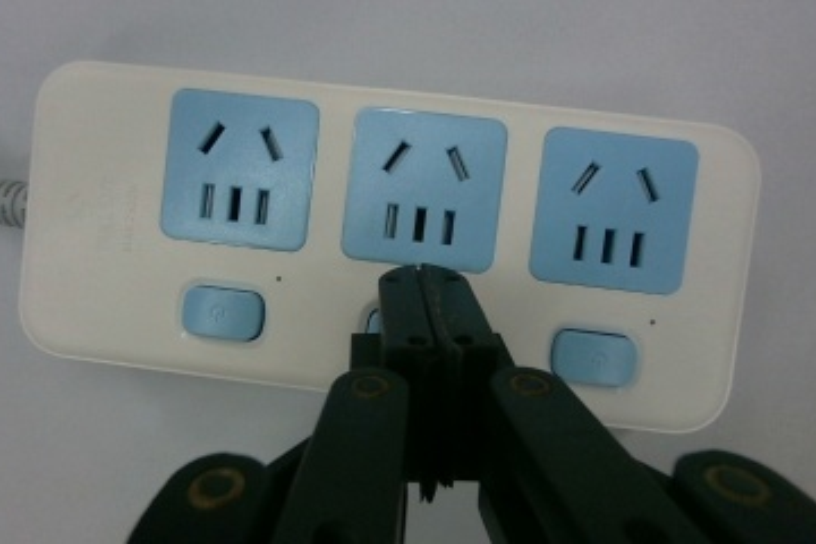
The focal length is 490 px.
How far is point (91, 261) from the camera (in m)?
0.113
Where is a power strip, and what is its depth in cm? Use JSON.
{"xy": [236, 191], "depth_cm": 11.1}
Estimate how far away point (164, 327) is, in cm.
11.3
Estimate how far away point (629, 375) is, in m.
0.108
